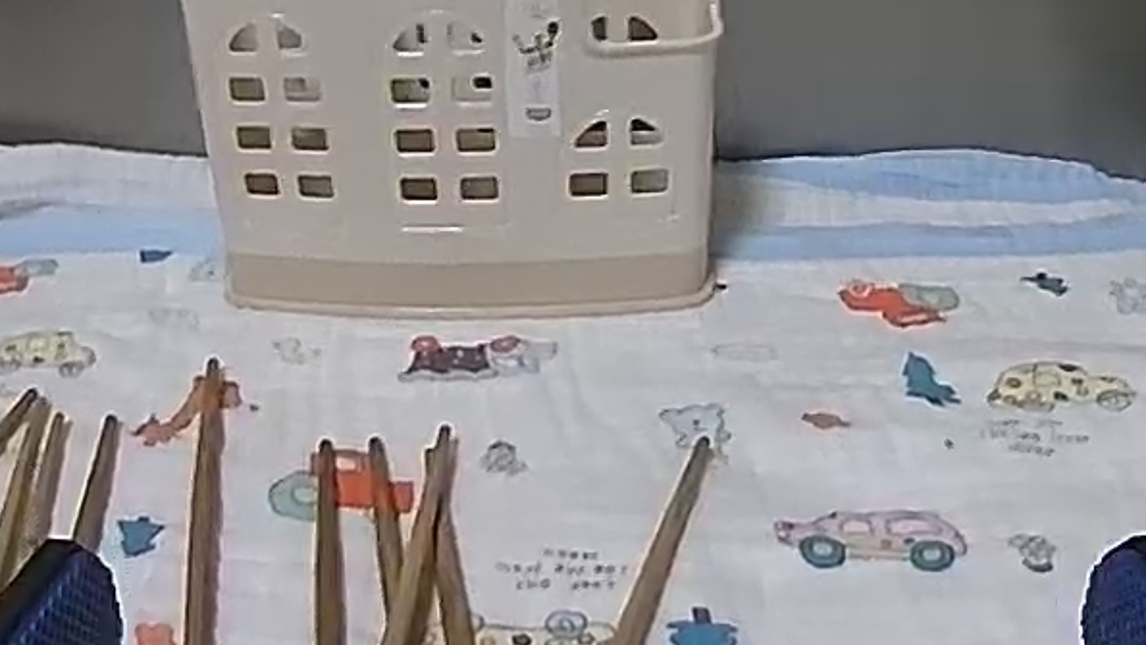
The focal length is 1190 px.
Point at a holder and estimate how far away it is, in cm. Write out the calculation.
Pixel: (449, 131)
Opposite edges: (203, 116), (712, 107)
Size in pixels = √((712 - 203)² + (116 - 107)²) = 509 px
Physical size ≈ 18.8 cm
Depth = focal length × physical size / size in pixels = 1190 × 18.8 / 509 = 44.0 cm
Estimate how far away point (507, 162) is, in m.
0.427
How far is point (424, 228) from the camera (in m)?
0.439
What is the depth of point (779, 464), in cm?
37.0
